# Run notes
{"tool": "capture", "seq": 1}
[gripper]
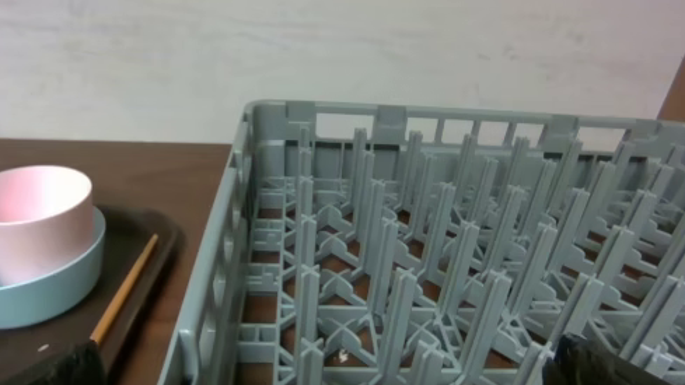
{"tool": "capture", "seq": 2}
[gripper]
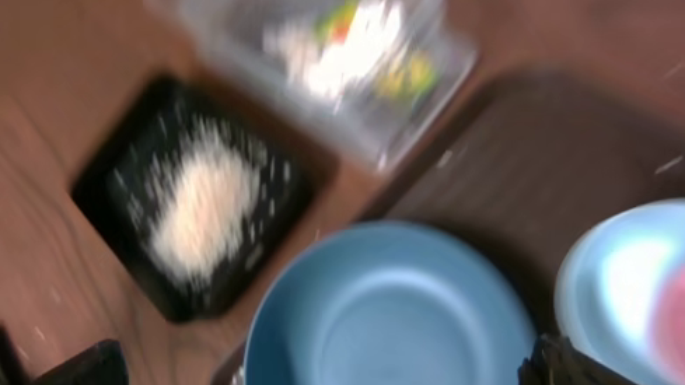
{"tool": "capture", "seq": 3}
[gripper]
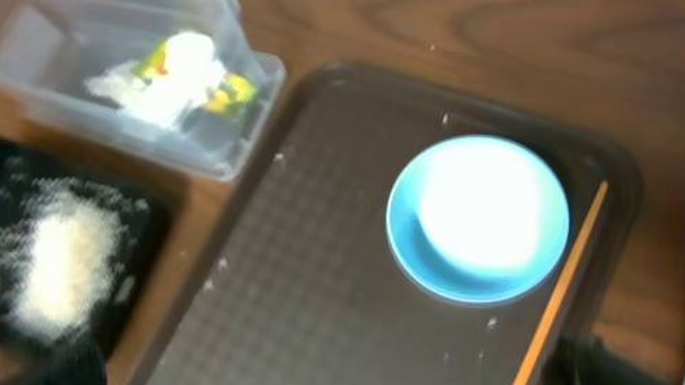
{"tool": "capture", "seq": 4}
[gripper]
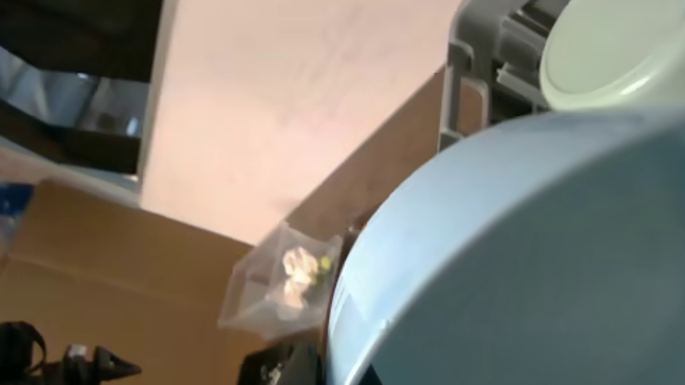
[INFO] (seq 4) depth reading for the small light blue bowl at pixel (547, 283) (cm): 12.8
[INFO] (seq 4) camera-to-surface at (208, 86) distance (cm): 75.5
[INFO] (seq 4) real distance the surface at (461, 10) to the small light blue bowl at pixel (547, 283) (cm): 33.2
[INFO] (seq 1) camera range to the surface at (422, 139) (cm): 50.5
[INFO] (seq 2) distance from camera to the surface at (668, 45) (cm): 36.1
